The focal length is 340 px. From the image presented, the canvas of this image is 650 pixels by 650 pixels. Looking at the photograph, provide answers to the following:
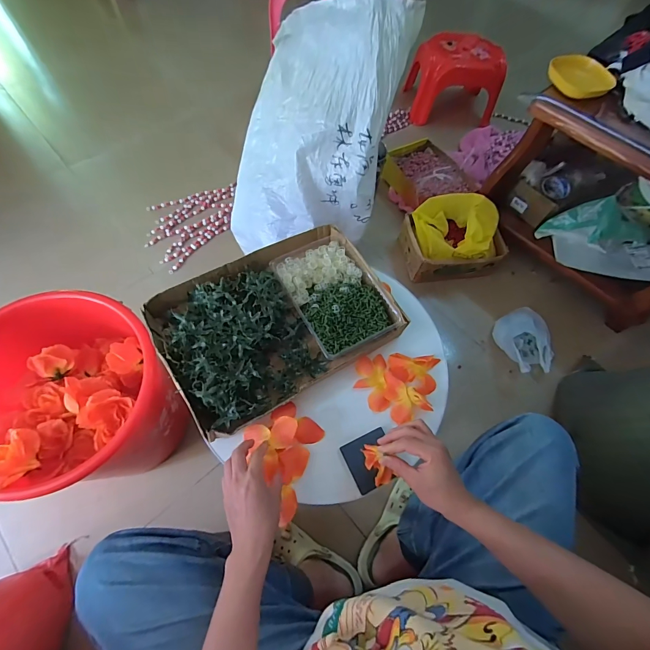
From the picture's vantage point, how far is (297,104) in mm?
793

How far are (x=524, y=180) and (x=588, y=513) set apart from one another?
36.94 inches

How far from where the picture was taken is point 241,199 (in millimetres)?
986

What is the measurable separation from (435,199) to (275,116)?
533 mm

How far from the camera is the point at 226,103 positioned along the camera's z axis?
135.2 centimetres

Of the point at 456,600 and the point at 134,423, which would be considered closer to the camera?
the point at 456,600

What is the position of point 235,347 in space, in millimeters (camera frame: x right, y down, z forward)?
(-153, 39, 582)

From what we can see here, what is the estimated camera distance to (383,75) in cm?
69.0

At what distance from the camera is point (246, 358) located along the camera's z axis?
575 mm

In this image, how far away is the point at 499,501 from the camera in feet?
1.684

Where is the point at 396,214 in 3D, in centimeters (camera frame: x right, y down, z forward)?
(26.1, -40.1, 124.0)

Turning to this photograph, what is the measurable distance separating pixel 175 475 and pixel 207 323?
447 mm

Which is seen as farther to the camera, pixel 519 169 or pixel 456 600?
pixel 519 169

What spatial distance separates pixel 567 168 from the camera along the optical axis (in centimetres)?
108.1

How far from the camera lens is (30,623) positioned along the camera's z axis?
604mm

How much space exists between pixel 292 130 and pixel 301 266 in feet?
1.211

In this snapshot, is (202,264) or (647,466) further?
(202,264)

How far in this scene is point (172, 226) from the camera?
1.149 metres

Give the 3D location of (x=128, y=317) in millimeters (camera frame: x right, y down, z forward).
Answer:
(-361, -14, 629)

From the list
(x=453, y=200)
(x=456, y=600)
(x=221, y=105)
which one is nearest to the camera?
(x=456, y=600)

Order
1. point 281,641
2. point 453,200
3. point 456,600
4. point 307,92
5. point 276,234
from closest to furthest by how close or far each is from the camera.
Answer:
point 456,600, point 281,641, point 307,92, point 276,234, point 453,200

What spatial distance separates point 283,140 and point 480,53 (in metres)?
0.975

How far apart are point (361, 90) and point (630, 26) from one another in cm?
92.0
